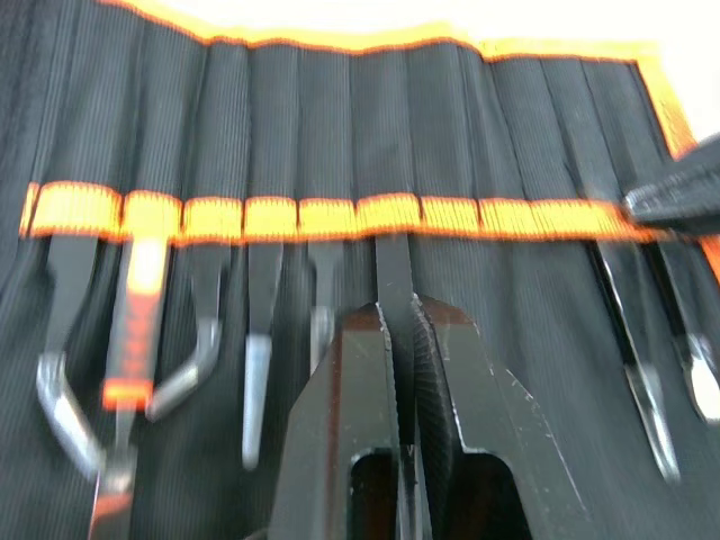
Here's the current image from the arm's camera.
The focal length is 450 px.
**Question:** How far does the camera sit from the spot at pixel (566,173) in inches? Roughly is fine.
**Answer:** 5

**Question:** Which is farther from the spot the photo was taken from, the spot at pixel (622,276) or the spot at pixel (36,275)?
**Answer:** spot at pixel (622,276)

**Question:** How far into the scene is the spot at pixel (104,43), counting from the camera in inches? Roughly is fine.
**Answer:** 5

